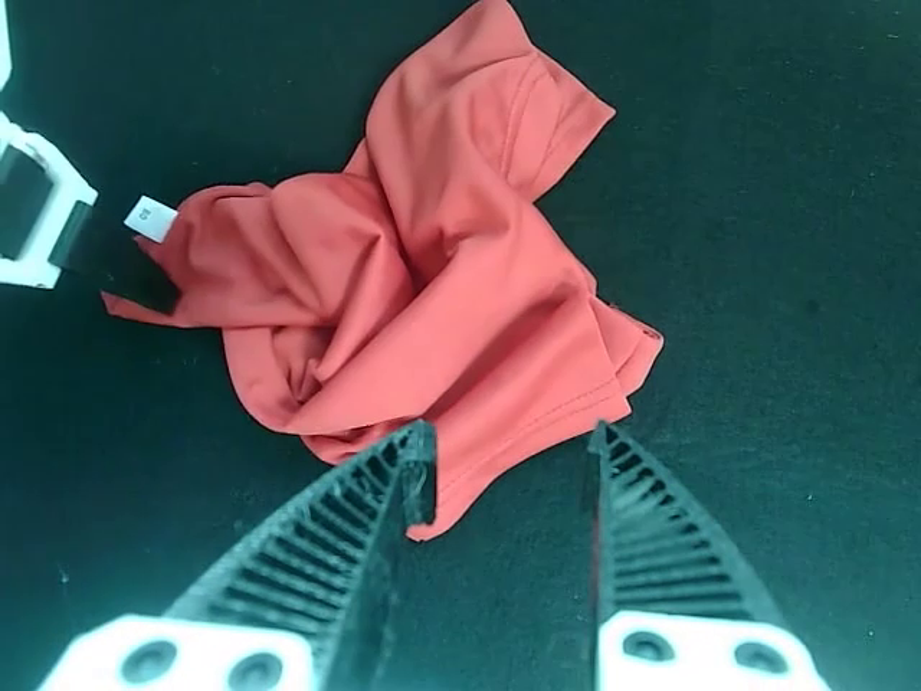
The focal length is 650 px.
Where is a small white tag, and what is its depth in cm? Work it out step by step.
Location: (151, 218)
Opposite edges: (133, 210), (169, 228)
Apparent span = sqrt((169 - 133)**2 + (228 - 210)**2) = 40 px
Real span ~ 1.8 cm
Depth = focal length * real span / apparent span = 650 * 1.8 / 40 = 29.2 cm
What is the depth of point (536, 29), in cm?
34.1
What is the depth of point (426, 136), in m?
0.28
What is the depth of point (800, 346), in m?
0.32
